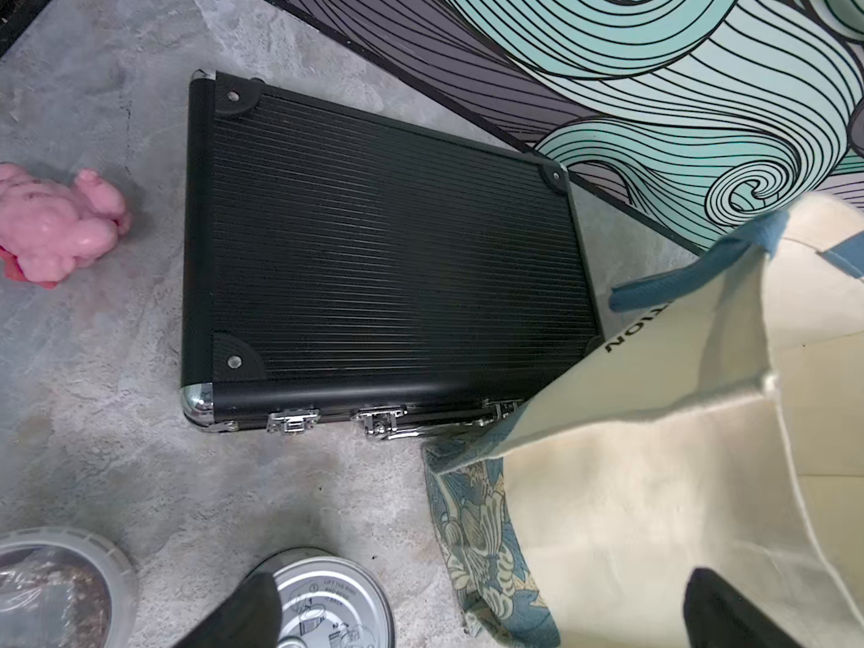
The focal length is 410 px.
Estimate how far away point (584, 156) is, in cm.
50.8
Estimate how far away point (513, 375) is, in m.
0.292
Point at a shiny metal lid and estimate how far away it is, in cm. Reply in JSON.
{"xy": [336, 639], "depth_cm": 18.2}
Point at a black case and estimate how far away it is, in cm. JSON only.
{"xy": [389, 298], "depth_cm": 26.3}
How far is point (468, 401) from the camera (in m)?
0.287
